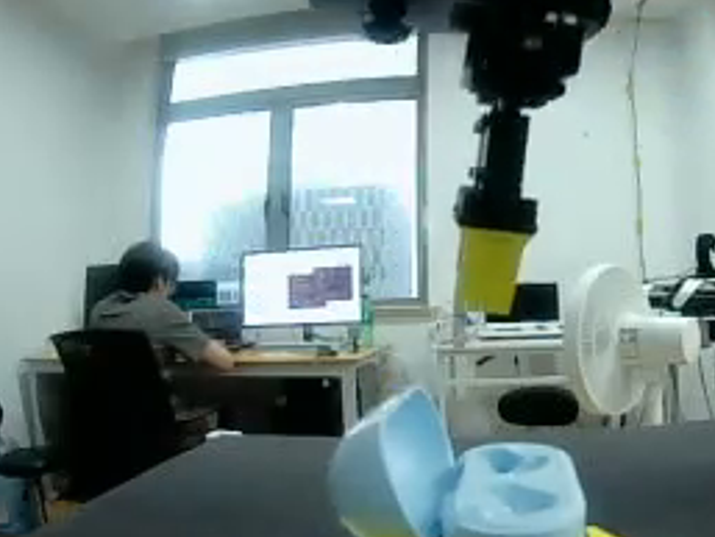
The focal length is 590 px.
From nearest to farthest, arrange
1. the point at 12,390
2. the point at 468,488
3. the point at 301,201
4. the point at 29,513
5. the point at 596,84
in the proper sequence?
the point at 468,488 < the point at 29,513 < the point at 12,390 < the point at 596,84 < the point at 301,201

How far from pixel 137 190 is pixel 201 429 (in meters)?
1.848

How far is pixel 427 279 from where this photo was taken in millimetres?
2843

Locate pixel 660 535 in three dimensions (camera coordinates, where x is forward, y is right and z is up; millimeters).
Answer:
(298, 180, -166)

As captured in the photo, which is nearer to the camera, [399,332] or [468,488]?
[468,488]

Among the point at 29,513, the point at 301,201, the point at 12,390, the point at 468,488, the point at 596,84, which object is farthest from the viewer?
the point at 301,201

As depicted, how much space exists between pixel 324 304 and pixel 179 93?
1.785 metres

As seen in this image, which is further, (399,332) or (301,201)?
(301,201)

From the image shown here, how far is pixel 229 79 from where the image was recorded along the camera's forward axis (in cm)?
326.5

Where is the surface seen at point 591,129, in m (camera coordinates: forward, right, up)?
(2.654, 1.114, 0.703)

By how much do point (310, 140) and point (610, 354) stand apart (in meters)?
2.339

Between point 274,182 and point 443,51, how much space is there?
3.688ft

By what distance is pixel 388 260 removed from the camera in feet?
9.710

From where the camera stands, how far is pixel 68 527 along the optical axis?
1.235 ft

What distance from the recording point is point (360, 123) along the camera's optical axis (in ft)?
10.066

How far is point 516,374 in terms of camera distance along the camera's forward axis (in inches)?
89.65

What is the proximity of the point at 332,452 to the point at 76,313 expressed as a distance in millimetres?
2596

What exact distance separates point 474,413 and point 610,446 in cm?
188.0

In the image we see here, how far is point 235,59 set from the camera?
3.267 m

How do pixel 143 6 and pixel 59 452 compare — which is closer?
pixel 59 452

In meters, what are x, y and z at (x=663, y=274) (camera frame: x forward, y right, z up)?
(2.498, 1.435, -0.012)

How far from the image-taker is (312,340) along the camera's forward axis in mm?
2503

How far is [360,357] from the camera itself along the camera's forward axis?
2111mm
